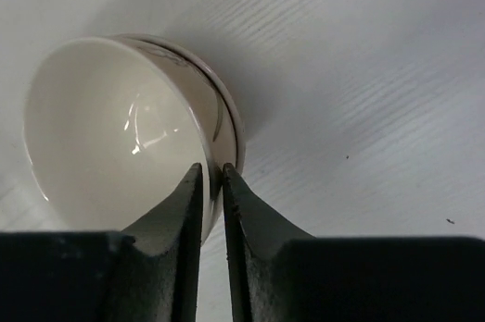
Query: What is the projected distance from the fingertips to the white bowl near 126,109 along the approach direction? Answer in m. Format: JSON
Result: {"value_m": 0.061}
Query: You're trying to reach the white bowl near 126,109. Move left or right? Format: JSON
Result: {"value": "left"}
